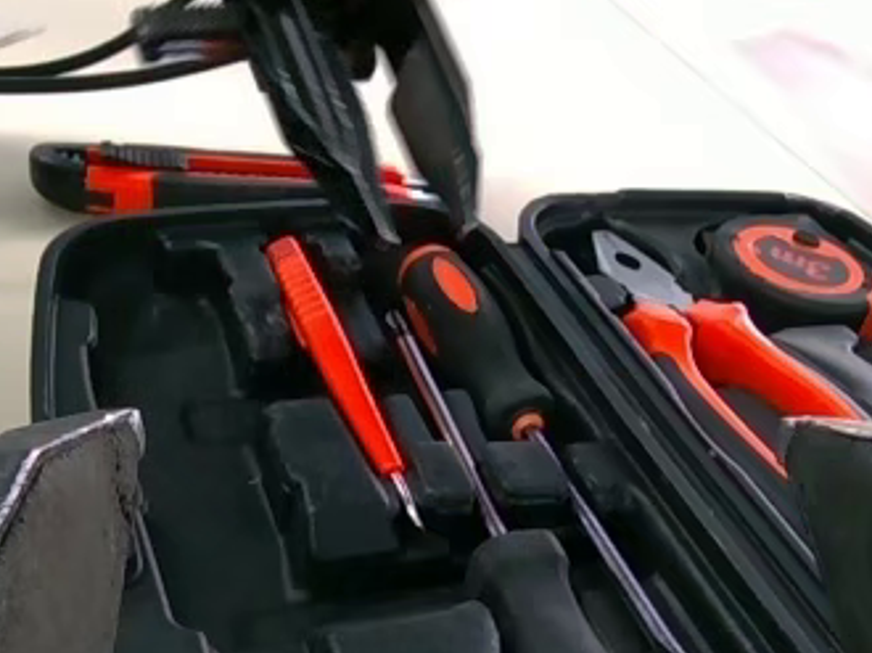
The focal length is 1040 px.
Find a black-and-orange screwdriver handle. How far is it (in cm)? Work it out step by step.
Location: (463, 329)
Edge pixels: (440, 364), (506, 320)
Apparent size = sqrt((506 - 440)^2 + (364 - 320)^2) = 79 px
Real size: about 2.3 cm
Depth = focal length * real size / apparent size = 1040 * 2.3 / 79 = 30.3 cm
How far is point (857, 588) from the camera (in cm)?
8.7
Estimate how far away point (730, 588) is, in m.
0.223
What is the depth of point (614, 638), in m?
0.221
